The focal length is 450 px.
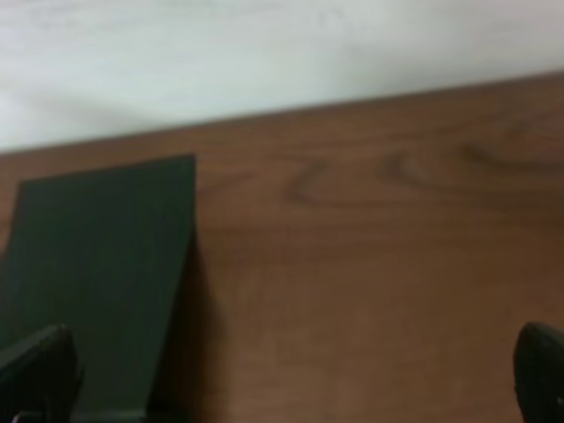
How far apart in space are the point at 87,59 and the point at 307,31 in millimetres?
208

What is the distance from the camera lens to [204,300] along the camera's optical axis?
0.40 meters

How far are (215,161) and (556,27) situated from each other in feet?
1.11

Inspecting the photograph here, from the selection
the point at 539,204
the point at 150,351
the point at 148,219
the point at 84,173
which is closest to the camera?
the point at 150,351

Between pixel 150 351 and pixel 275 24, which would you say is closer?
pixel 150 351

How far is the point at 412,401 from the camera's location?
0.34 m

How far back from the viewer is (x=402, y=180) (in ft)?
1.35

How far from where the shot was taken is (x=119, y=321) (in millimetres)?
369

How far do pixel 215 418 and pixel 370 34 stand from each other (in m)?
0.35

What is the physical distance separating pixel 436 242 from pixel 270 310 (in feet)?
0.50

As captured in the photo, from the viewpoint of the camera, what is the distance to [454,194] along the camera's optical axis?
396 millimetres

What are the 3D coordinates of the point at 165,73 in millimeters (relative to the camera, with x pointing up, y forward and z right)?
(134, 434, -112)

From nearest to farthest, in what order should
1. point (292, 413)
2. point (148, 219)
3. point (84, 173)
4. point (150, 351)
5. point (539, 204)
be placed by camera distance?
point (150, 351), point (292, 413), point (539, 204), point (148, 219), point (84, 173)

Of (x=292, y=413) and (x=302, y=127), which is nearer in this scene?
(x=292, y=413)

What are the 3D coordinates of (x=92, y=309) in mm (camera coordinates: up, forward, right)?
(-83, 390, -161)

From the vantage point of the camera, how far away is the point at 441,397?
0.34 m

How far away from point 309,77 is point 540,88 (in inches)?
8.68

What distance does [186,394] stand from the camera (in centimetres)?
37.4

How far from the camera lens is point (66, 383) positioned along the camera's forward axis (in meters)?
0.10

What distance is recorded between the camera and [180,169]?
46.1cm

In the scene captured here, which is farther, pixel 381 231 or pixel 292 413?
pixel 381 231

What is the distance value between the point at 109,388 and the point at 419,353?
0.23m

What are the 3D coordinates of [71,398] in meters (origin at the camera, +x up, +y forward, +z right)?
(-0.040, 0.099, -0.045)
